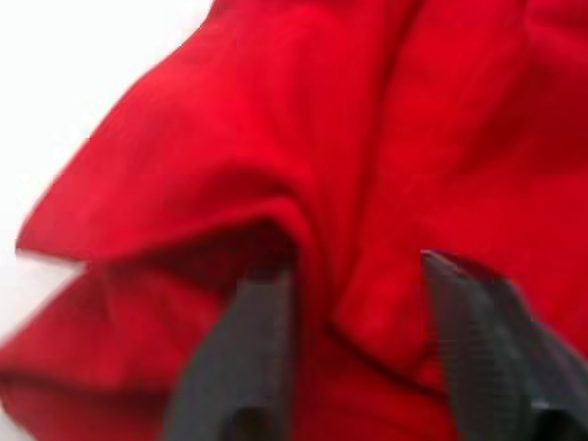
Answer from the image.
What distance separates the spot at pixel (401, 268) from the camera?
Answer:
9.8 centimetres
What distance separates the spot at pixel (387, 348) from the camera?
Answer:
9.0 centimetres
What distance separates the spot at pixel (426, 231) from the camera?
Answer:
10.3 centimetres
